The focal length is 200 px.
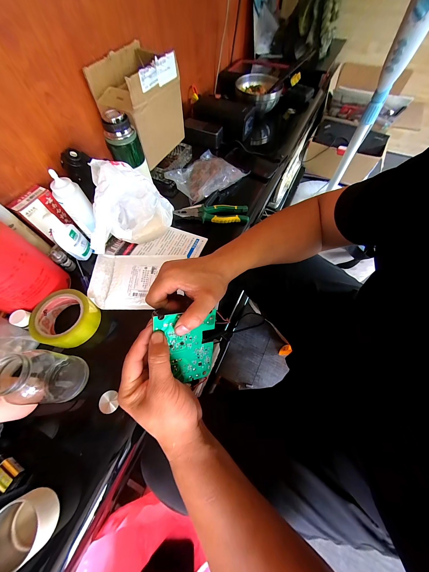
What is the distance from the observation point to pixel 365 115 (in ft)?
2.33

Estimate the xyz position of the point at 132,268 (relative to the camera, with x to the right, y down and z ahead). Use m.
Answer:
(-0.179, -0.038, 0.434)

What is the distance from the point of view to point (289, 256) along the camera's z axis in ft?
1.11

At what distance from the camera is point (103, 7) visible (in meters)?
0.39

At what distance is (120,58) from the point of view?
450 mm

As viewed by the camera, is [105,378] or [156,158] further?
[156,158]

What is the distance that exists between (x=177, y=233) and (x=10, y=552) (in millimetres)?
555

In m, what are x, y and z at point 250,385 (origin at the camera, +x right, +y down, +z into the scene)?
(0.126, 0.352, 0.699)

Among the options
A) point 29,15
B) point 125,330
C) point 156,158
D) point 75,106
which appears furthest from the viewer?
point 125,330

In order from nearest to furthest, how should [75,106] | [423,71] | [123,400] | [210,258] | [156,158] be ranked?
1. [123,400]
2. [210,258]
3. [75,106]
4. [156,158]
5. [423,71]

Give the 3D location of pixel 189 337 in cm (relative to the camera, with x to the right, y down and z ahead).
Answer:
(-3.2, 6.6, 25.8)

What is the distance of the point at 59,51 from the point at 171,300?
52.5cm

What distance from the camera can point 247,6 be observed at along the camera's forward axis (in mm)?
600

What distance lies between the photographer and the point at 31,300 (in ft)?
1.21

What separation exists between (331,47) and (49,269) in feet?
4.41

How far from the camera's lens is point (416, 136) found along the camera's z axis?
1.10 meters

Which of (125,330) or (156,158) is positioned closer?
(156,158)

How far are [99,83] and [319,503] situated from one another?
847mm

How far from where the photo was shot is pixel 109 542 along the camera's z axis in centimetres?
33.4

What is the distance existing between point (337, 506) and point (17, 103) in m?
0.80

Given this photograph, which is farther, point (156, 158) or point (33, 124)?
point (156, 158)

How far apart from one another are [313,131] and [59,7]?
1.07m

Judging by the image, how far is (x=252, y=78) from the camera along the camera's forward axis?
0.72m
